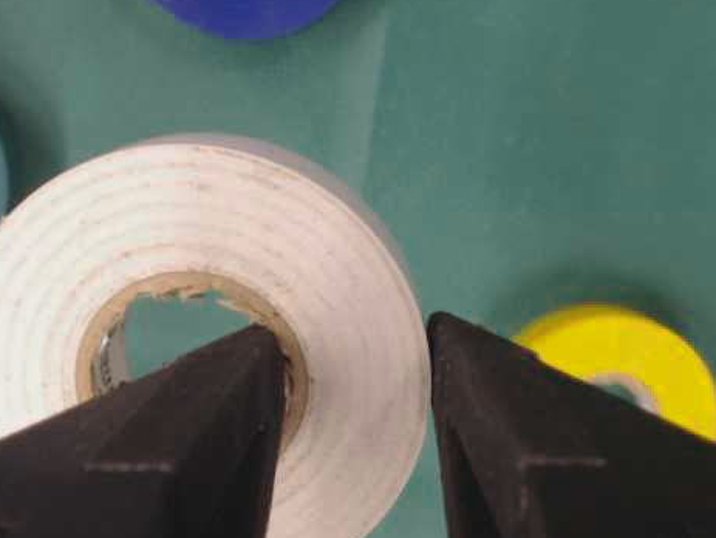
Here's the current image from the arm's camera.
Query: What is the distance between the camera and the spot at pixel (211, 382) in centimeters?
Result: About 11.5 centimeters
Query: What is the distance between the camera and the spot at pixel (17, 81) in centimeters?
Result: About 30.0 centimeters
Query: What is the distance between the camera and the spot at pixel (387, 25) in centimeters?
Result: About 30.0 centimeters
Query: What is the distance between the camera and the spot at pixel (627, 504) in centimeters?
Result: About 8.0 centimeters
Query: What is the distance between the camera and the spot at pixel (61, 220) in centimeters?
Result: About 14.8 centimeters
Query: What is the distance between the camera and the spot at pixel (53, 135) in centimeters?
Result: About 30.4 centimeters
Query: What is the distance between the camera and the spot at pixel (279, 265) in centimeters?
Result: About 14.6 centimeters
